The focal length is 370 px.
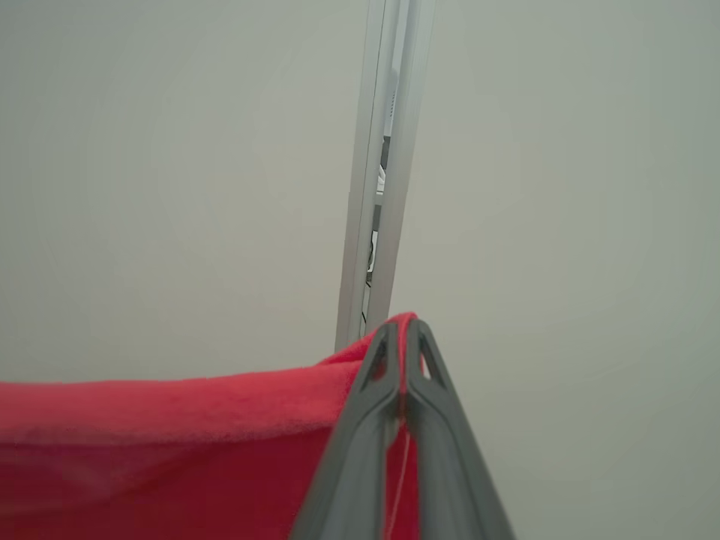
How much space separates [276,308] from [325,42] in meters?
0.368

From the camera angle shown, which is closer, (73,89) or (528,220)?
(528,220)

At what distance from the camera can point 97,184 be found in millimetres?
603

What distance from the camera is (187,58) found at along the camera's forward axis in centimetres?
53.3

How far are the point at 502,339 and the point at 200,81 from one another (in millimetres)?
550

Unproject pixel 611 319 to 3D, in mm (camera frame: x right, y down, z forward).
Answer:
(348, 68, 473)

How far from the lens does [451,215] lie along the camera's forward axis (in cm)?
50.6

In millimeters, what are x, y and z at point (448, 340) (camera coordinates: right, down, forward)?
(132, 106, 538)

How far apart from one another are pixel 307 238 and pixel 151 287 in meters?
0.274

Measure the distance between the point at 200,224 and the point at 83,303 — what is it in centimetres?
26.6

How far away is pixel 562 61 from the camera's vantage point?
0.425 m

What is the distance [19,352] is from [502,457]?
2.853 feet

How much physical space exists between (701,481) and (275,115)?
82.8 cm

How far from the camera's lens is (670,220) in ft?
1.421

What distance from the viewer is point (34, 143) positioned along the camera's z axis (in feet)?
1.999

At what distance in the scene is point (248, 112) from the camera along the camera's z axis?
0.532 meters

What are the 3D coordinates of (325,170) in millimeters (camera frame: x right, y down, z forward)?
(-46, -136, 527)

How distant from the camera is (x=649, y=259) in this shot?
448mm

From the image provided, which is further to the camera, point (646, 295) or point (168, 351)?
point (168, 351)

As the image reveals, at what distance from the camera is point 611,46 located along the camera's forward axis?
1.338ft

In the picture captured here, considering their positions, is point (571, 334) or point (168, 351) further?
point (168, 351)
